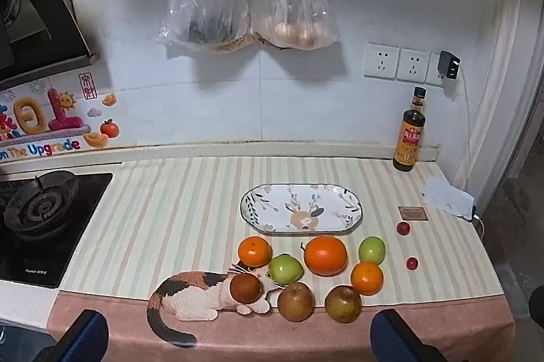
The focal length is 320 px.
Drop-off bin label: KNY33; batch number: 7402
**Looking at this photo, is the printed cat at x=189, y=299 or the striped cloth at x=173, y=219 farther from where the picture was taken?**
The striped cloth.

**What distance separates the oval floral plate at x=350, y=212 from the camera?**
70.0 centimetres.

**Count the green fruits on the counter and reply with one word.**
Two

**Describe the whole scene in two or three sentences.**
A kitchen counter with a striped covering and a printed cat holds a patterned plate and an assortment of round fruits. A dark bottle stands by the tiled wall near some power outlets, and a black gas stove is on the left. Plastic bags hang from above, and dark gripper parts are visible at the bottom edge.

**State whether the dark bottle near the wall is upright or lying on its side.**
The bottle is standing upright.

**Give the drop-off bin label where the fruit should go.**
The drop-off bin label is KNY33.

